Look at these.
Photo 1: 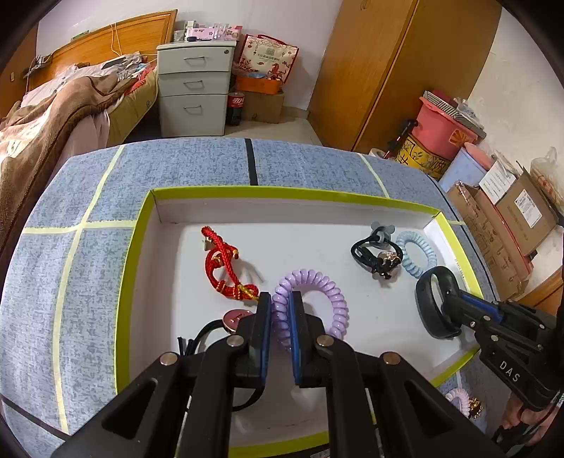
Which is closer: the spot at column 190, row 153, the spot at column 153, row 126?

The spot at column 190, row 153

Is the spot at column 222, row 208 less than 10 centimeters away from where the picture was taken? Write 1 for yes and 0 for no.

0

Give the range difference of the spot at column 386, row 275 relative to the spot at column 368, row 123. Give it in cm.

Roughly -66.6 centimeters

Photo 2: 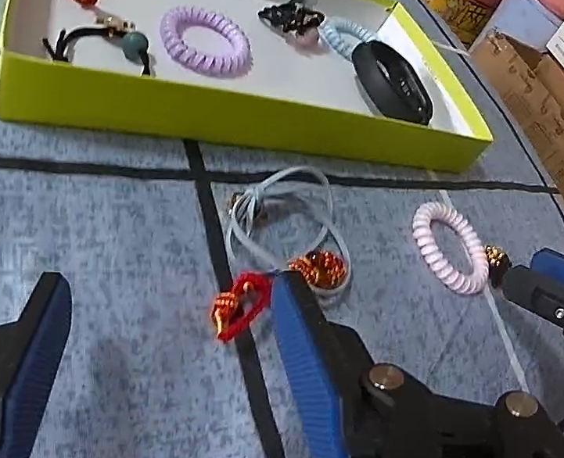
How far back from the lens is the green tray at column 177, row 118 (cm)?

Roughly 18.6 centimeters

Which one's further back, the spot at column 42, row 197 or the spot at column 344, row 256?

The spot at column 344, row 256

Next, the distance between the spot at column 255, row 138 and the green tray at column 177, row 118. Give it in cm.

Roughly 3.8 centimeters

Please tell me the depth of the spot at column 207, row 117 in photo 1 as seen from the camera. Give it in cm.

Roughly 100.4 centimeters

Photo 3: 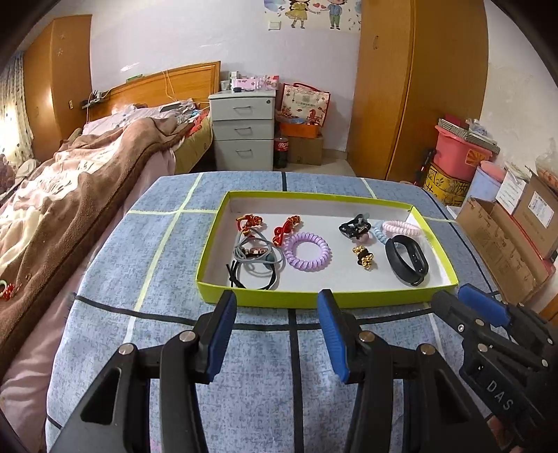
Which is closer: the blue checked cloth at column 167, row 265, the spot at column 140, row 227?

The blue checked cloth at column 167, row 265

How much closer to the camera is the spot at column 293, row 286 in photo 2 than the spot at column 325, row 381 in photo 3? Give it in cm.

2.5 centimeters

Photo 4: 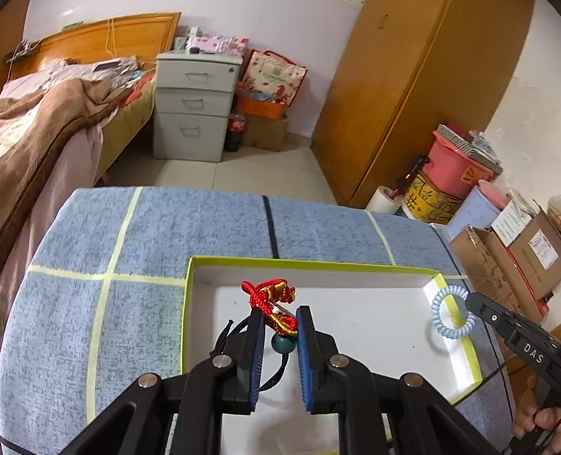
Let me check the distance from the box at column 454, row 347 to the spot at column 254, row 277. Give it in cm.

Roughly 23.6 centimeters

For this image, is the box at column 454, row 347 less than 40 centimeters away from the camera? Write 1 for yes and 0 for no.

1

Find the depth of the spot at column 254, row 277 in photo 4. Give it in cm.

Roughly 19.7 centimeters

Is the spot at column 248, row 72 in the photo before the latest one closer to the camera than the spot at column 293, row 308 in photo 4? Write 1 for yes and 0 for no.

0

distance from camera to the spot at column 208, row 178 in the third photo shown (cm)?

Roughly 36.5 centimeters

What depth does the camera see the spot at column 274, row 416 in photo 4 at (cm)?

Roughly 12.9 centimeters

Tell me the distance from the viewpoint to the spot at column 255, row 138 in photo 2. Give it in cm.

Roughly 20.9 centimeters

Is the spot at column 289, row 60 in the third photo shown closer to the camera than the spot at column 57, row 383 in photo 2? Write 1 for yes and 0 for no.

0

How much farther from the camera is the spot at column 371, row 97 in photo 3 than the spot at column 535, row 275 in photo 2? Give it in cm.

78.5 centimeters

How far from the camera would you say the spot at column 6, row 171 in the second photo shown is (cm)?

Roughly 14.9 centimeters

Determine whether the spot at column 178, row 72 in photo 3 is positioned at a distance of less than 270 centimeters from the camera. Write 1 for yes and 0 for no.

1

